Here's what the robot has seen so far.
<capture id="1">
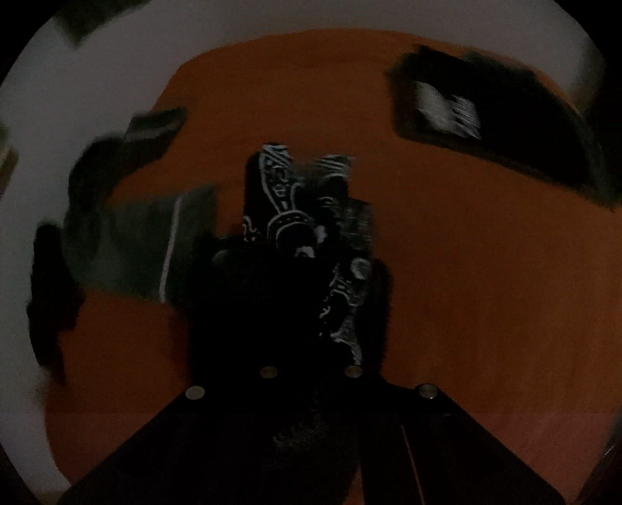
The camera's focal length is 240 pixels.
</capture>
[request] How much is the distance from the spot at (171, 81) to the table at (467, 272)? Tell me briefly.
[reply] Straight line: 1.08 m.
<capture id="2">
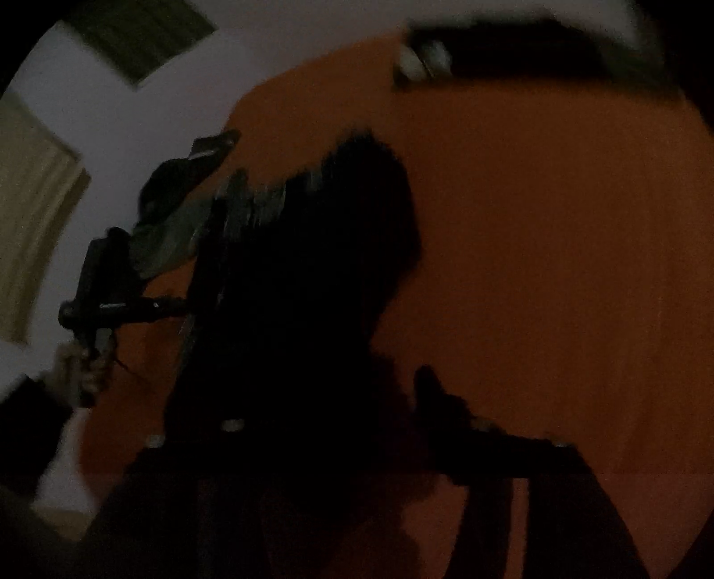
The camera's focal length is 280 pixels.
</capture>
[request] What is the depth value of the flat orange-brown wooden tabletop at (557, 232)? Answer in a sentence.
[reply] The flat orange-brown wooden tabletop at (557, 232) sits about 0.18 m away.
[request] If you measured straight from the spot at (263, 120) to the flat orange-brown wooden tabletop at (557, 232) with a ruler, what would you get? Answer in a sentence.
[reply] I'd say 0.75 m.
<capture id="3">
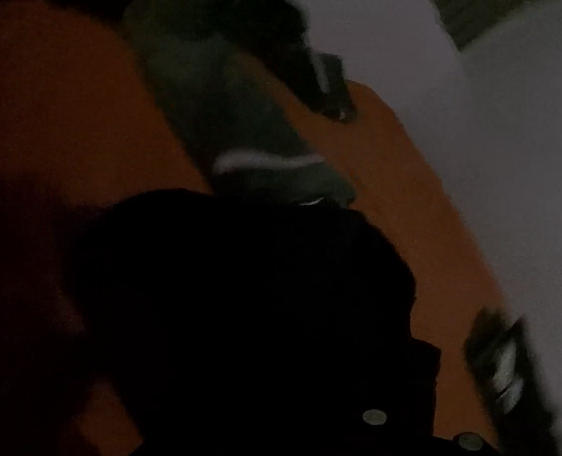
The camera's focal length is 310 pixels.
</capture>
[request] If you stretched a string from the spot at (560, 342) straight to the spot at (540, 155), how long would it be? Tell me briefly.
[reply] Just about 0.67 m.
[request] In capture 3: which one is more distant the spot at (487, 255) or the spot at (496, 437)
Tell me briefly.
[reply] Probably the spot at (487, 255).
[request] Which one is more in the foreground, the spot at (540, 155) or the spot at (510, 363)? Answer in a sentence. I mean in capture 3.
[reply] It looks like the spot at (510, 363) is nearer.
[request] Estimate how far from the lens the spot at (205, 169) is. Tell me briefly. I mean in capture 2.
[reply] 0.66 m.
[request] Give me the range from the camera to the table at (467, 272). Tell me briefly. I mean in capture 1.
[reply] About 0.24 m from the camera.
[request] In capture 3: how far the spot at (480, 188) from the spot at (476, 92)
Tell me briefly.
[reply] approx 0.42 m
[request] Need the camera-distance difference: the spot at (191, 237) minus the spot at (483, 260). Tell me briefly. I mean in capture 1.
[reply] 0.07 m.
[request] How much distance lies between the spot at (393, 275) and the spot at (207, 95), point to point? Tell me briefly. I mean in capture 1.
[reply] Best guess: 0.63 m.
